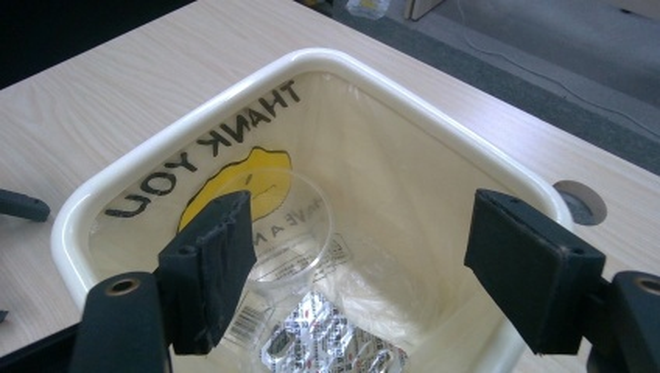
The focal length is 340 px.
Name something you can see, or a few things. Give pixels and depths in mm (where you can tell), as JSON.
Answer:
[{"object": "foil blister pack", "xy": [327, 342], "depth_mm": 234}, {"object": "clear round plastic lid", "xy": [301, 226]}, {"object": "clear bag", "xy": [389, 170]}]

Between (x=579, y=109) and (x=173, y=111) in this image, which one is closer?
(x=173, y=111)

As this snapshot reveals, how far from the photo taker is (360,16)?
63.05 inches

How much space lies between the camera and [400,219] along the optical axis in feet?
0.746

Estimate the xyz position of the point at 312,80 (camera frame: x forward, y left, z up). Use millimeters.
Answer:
(189, 10, 60)

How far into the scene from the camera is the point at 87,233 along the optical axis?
13.1 centimetres

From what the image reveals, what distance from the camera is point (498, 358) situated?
4.03 inches

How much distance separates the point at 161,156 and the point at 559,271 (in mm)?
151

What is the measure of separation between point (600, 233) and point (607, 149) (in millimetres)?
1167

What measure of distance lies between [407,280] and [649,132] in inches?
58.94

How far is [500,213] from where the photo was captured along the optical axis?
85 mm

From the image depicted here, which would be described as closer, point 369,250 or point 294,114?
point 294,114

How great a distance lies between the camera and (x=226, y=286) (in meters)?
0.078

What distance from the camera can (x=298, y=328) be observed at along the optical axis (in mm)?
239

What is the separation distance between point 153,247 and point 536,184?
0.183 metres

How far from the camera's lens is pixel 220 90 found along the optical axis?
0.382m

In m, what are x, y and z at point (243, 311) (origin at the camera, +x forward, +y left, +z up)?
(0.244, 0.062, -0.091)

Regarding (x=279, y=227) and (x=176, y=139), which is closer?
(x=176, y=139)
